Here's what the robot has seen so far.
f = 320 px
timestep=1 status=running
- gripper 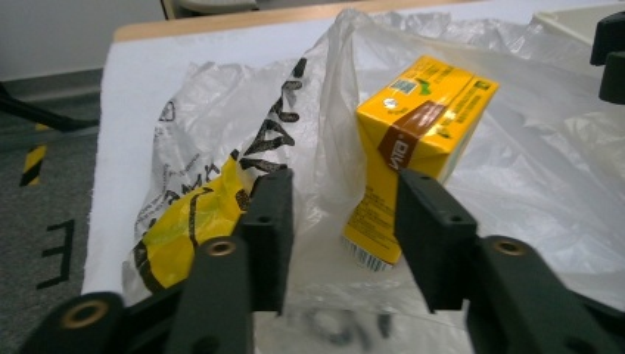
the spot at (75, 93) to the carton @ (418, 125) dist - 1.601 m
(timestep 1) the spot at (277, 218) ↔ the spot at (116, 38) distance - 0.470 m
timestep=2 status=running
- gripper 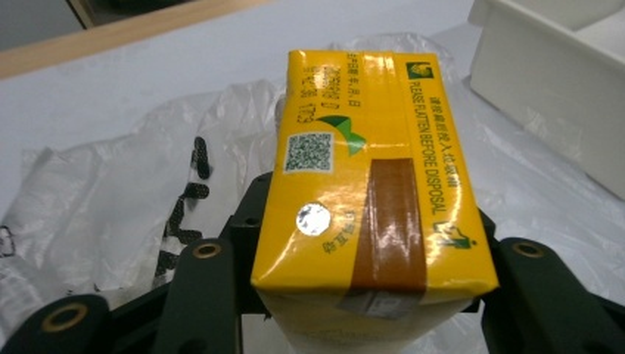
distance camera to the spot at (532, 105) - 0.235 m
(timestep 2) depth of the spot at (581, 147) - 0.218 m
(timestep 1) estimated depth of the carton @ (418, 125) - 0.122 m
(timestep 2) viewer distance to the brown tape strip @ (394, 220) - 0.064 m
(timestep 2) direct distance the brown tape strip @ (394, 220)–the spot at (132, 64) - 0.338 m
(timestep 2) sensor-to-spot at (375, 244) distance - 0.062 m
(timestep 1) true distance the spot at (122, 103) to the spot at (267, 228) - 0.291 m
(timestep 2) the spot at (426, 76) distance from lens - 0.088 m
